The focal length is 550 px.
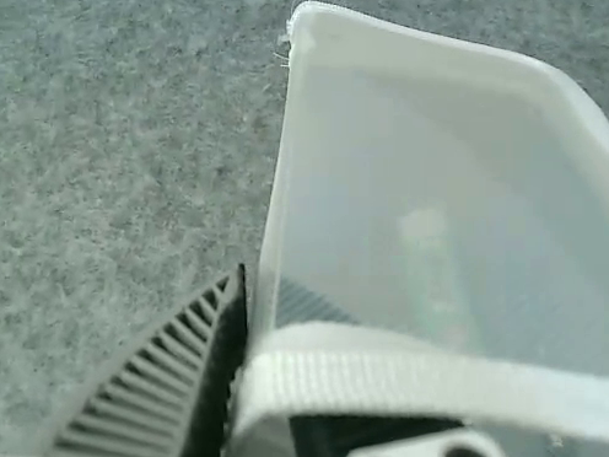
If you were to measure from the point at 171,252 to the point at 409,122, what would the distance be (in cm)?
11.0

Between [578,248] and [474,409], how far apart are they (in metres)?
0.14

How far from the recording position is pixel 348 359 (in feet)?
0.24

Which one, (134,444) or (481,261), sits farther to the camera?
(481,261)

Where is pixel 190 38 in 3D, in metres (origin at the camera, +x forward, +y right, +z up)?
(0.267, -0.055, 0.092)

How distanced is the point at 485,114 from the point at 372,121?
1.64 inches

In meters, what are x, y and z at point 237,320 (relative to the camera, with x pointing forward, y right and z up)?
(0.091, -0.011, -0.015)

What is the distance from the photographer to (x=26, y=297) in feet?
0.73

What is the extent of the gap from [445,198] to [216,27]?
0.15 meters

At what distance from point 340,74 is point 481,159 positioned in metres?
0.06

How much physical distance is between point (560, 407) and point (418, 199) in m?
0.12

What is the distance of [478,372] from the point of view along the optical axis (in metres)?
0.07

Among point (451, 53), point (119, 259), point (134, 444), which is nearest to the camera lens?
point (134, 444)

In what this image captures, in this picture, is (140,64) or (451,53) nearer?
(451,53)

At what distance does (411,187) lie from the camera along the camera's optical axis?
187 mm

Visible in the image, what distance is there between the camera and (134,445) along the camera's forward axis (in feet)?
0.20

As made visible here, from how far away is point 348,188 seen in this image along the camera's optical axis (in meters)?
0.19

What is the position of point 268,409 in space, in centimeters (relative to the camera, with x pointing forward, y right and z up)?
(7.2, -0.5, -2.3)

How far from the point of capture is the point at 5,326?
219mm

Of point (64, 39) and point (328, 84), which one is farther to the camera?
point (64, 39)

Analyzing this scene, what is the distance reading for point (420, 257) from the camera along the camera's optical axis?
0.588 feet

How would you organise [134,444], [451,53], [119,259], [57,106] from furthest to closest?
[57,106] > [119,259] > [451,53] > [134,444]

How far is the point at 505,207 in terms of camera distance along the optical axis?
188 mm
